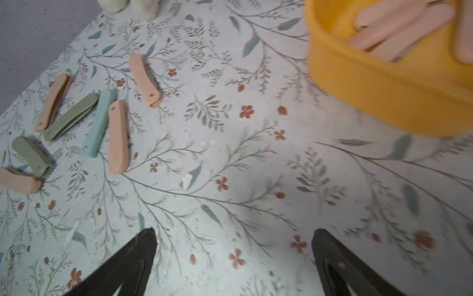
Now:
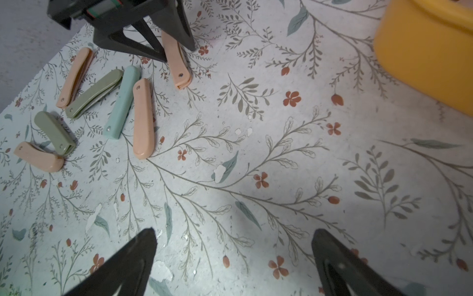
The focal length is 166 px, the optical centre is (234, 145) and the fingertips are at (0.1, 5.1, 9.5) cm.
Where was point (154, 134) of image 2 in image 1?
[128, 150]
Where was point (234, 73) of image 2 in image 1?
[199, 91]
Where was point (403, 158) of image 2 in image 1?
[332, 155]
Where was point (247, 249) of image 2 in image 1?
[211, 245]
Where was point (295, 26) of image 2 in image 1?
[248, 50]
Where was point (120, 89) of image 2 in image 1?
[96, 110]
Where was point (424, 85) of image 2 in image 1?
[345, 97]
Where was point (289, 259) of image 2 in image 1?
[245, 250]
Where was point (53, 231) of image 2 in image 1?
[30, 251]
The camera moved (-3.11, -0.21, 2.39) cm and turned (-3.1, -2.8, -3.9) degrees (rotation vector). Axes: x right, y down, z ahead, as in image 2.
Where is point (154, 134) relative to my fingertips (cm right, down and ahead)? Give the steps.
Match in image 1: (128, 150)
Lens distortion: small
With the camera's turn undone = (128, 150) rotated by (3.1, 2.8, 3.9) degrees = (139, 134)
Shift in x = 139 - 154 = -15 px
Pixels from centre = 139 - 234 = -95 px
Depth = (focal length * move right - pixels from centre * move ahead) / shift = (166 * (-3.11) - (-95) * 2.39) / (-15) = (-516.26 - (-227.05)) / (-15) = -289.21 / (-15) = 19.3 cm
Right of the camera = (x - centre x) * depth / focal length = (154 - 234) * 19.3 / 166 = -9.3 cm
Down from the camera = (y - centre y) * depth / focal length = (134 - 145) * 19.3 / 166 = -1.3 cm
From the fingertips = (right, down, depth) - fingertips = (-9.3, -1.3, 19.3) - (0.1, 5.1, 9.5) = (-9.4, -6.4, 9.8) cm
Between the fingers? no
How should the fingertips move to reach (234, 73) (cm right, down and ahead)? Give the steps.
Match in image 1: (199, 91)
Lens distortion: small
With the camera's turn undone = (199, 91) rotated by (3.1, 2.8, 3.9) degrees = (211, 79)
Shift in x = 211 - 234 = -23 px
Pixels from centre = 211 - 234 = -23 px
Depth = (focal length * move right - pixels from centre * move ahead) / shift = (166 * (-3.11) - (-23) * 2.39) / (-23) = (-516.26 - (-54.97)) / (-23) = -461.29 / (-23) = 20.1 cm
Right of the camera: about 0.0 cm
Down from the camera: about -8.1 cm
From the fingertips = (right, down, depth) - fingertips = (0.0, -8.1, 20.1) - (0.1, 5.1, 9.5) = (-0.1, -13.2, 10.6) cm
Between the fingers? no
